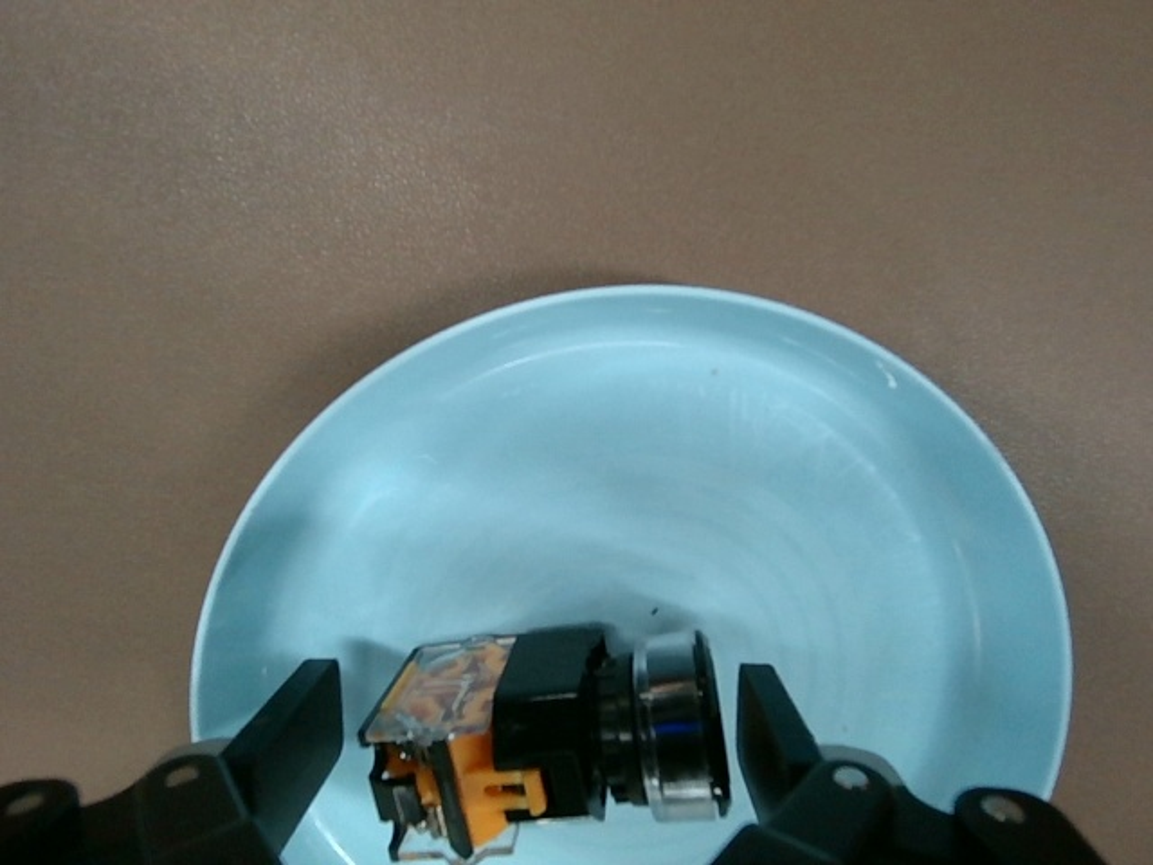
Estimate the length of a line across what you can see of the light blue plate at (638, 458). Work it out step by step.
Actual size ~ 17.1 cm
Edges: (205, 604), (1037, 521)
Size in the image = sqrt((1037 - 205)**2 + (604 - 521)**2) = 836 px
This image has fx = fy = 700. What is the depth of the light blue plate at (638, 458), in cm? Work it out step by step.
Distance = focal length * actual size / size in the image = 700 * 17.1 / 836 = 14.3 cm
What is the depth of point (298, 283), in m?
0.15
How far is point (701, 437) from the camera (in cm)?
15.2
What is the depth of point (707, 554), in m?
0.16
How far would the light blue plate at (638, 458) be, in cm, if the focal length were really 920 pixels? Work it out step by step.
Distance = focal length * actual size / size in the image = 920 * 17.1 / 836 = 18.8 cm
